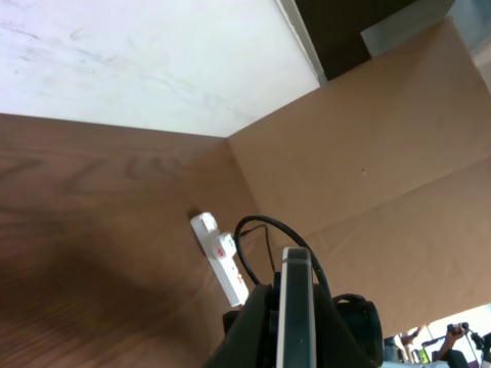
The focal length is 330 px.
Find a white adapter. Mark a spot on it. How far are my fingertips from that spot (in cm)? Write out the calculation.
Where the fingertips would meet: pixel (288, 301), depth ≈ 9.5 cm
White adapter: pixel (217, 241), depth ≈ 67.8 cm
Forward = object depth - fingertip depth = 67.8 - 9.5 = 58.3 cm
Right of the fingertips ≈ -15.0 cm
Down from the fingertips ≈ 8.4 cm
Total distance = √(forward² + right² + down²) = √(58.3² + (-15.0)² + 8.4²) = 60.8 cm
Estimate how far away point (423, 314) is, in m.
1.014
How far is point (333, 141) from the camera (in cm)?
103.6
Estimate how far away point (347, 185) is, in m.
1.041
